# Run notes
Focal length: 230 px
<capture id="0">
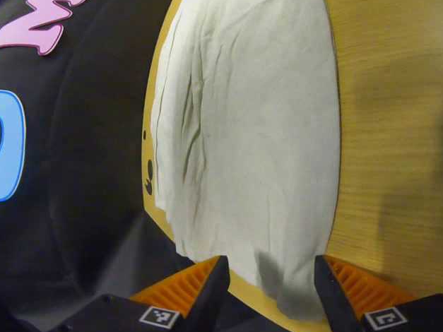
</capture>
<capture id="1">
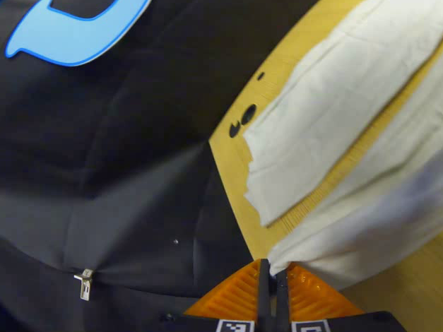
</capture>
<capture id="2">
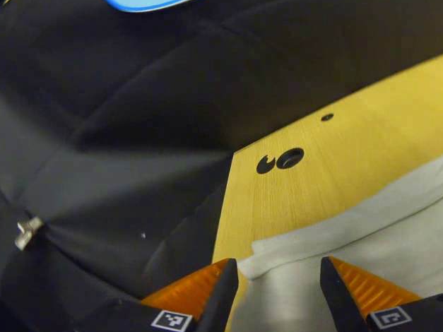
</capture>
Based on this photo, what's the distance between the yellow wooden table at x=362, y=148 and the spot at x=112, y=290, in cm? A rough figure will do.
61 centimetres

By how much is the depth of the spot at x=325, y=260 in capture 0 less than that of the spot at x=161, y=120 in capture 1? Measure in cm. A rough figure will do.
42 centimetres

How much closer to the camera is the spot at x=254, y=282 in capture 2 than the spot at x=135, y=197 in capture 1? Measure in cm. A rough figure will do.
37 centimetres

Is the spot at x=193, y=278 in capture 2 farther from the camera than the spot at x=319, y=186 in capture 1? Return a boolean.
False

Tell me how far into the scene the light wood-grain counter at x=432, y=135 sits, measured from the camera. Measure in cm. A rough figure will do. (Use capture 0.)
7 centimetres

